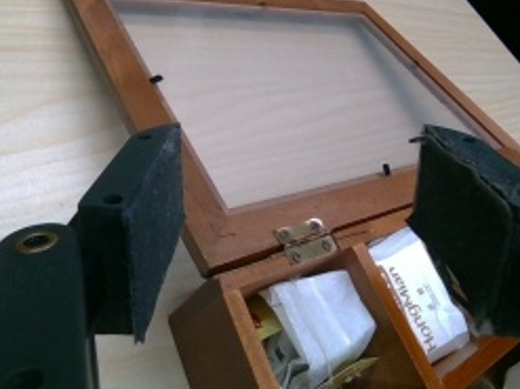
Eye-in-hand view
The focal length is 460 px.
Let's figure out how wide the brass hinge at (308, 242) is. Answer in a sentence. Side to side, the width of the brass hinge at (308, 242) is about 1.5 cm.
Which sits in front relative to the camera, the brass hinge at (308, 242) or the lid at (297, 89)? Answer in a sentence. Comparing how far the brass hinge at (308, 242) and the lid at (297, 89) are from the camera, the nearer is the brass hinge.
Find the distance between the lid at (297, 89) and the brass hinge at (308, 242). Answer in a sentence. distance from the lid at (297, 89) to the brass hinge at (308, 242) is roughly 14.5 cm
